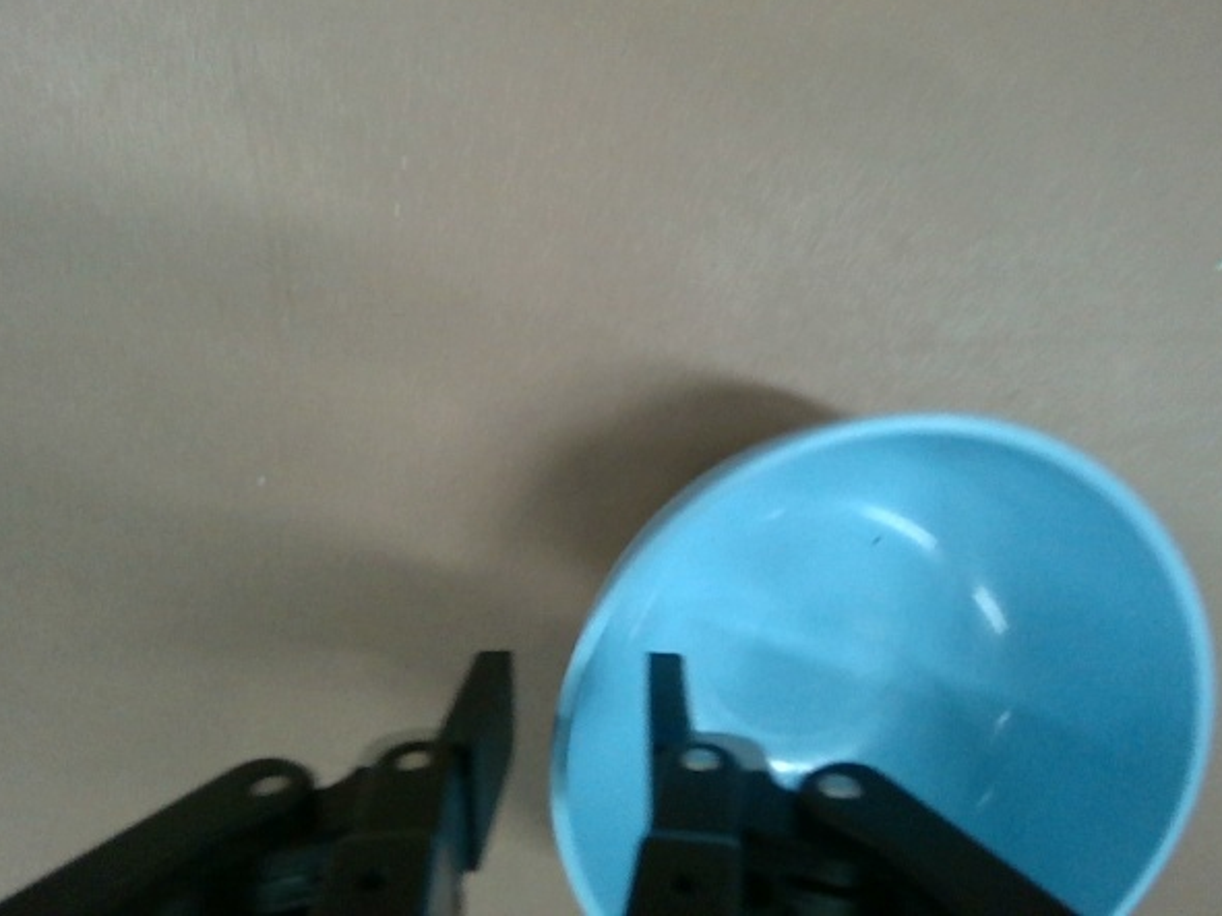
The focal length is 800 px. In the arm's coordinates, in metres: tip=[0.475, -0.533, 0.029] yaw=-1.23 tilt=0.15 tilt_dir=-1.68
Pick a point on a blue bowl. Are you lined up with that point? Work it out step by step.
Blue bowl: at (935, 600)
Where the gripper would land: (576, 731)
Error right in the picture: about 0.088 m
Error up in the picture: about 0.015 m
Picture right, in the arm's axes = (cos(yaw), sin(yaw)) = (cos(-1.23), sin(-1.23)) = (0.334, -0.942)
Picture up, in the arm's axes = (-sin(yaw), cos(yaw)) = (0.942, 0.334)
Move = error right * picture right + error up * picture up = 0.088 * (0.334, -0.942) + 0.015 * (0.942, 0.334) = (0.044, -0.078) m
Target = tip + move = (0.475, -0.533) + (0.044, -0.078) = (0.519, -0.611) m
Length of the move = sqrt(0.044^2 + (-0.078)^2) = 0.090 m
Lined up (within 0.02 m)? 0.090 >= 0.02, so no
